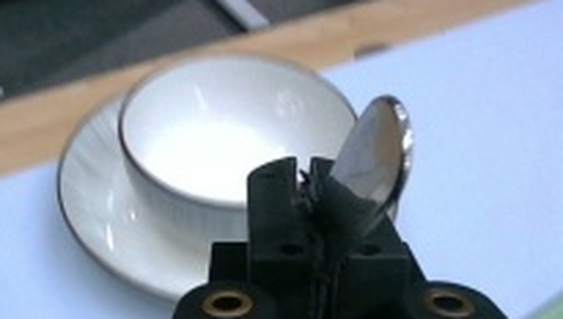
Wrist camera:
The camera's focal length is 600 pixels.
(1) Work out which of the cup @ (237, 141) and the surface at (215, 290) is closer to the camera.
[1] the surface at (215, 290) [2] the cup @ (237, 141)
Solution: 1
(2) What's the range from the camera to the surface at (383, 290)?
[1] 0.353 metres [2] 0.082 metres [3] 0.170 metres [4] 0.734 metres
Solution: 2
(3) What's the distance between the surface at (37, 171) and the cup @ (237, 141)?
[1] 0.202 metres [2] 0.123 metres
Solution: 2
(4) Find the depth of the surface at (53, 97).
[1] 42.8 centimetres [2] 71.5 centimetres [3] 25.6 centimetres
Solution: 1
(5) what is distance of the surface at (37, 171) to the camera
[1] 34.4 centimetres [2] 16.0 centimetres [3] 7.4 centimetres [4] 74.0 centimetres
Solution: 1
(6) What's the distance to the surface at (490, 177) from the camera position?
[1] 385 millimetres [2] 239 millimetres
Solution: 1
